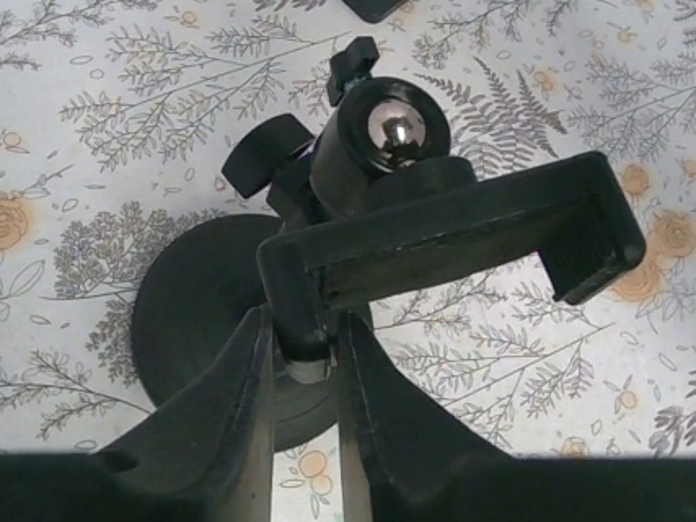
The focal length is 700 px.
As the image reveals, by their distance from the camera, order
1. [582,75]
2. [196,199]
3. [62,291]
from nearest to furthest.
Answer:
[62,291] < [196,199] < [582,75]

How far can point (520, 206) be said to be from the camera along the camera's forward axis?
0.136 meters

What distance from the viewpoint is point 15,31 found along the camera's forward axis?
1.147 ft

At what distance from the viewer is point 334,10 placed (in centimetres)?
40.8

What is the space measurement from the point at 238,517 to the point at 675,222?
15.99 inches

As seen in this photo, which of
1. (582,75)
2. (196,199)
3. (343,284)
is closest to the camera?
(343,284)

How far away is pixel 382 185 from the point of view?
14.8 cm

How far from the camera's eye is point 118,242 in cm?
32.9

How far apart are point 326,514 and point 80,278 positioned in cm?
15.5

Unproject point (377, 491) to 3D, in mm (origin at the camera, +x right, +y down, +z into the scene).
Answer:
(2, 20, 62)

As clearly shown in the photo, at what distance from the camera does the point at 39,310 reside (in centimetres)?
31.0

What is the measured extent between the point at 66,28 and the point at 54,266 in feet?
0.432

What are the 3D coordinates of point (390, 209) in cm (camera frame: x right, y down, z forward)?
(0.8, -1.0, 13.4)

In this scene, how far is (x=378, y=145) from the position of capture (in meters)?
0.151

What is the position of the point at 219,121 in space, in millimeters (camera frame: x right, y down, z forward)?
(-68, -73, 364)

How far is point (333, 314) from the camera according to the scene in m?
0.136

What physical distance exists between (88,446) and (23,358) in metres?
0.048

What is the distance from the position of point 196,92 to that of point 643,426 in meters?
0.293

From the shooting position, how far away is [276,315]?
12.9 cm

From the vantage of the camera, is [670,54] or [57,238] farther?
[670,54]

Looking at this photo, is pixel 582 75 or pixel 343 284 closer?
pixel 343 284

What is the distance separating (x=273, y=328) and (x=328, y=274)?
1.5 centimetres

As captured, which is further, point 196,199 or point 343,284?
point 196,199
